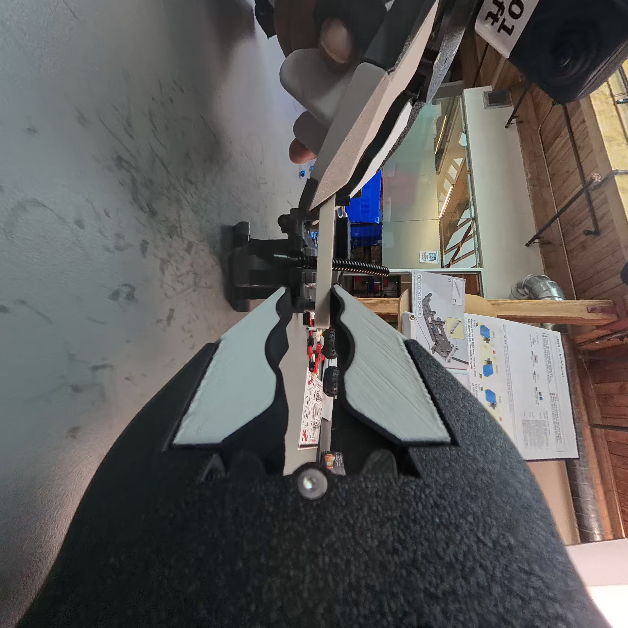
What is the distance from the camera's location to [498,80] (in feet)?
15.491

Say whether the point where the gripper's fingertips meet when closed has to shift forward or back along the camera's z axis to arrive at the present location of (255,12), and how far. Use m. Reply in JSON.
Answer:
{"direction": "forward", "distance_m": 0.027}

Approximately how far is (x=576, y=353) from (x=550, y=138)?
3.372 metres

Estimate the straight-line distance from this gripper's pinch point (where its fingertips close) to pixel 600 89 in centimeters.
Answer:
518.4

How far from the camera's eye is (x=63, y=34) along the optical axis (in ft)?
0.250

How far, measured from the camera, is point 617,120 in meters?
2.958

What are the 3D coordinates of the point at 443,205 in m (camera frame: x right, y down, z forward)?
(2.332, -1.955, 4.738)

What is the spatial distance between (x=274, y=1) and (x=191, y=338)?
196mm

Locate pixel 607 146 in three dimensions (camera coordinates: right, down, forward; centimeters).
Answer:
(321.6, -184.0, 288.6)

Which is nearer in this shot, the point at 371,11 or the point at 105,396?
the point at 105,396

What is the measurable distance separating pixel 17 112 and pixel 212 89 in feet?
0.359

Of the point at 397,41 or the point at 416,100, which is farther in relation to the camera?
the point at 416,100

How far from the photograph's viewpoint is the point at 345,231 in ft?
2.147

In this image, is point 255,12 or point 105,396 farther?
point 255,12

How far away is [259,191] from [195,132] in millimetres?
78

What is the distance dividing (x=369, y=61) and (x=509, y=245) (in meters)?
4.990

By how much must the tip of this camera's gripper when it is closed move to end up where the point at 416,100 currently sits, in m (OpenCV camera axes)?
(0.064, -0.119, 0.012)

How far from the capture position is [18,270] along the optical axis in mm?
68

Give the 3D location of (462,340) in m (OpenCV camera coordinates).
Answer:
(0.305, 0.053, 0.540)

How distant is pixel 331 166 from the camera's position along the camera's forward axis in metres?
0.125

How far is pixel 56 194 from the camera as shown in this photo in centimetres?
7.5

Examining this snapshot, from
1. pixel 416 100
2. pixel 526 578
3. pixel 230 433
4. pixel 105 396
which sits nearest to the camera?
pixel 526 578

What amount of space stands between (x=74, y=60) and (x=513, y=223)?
208.27 inches

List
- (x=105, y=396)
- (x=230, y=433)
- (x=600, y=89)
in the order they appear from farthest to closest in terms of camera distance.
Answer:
(x=600, y=89)
(x=105, y=396)
(x=230, y=433)

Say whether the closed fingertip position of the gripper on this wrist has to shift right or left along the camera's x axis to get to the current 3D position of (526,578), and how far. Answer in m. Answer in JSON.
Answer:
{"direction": "right", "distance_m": 0.033}

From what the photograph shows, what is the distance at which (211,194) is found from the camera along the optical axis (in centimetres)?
14.7

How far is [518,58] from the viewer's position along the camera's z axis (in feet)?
0.501
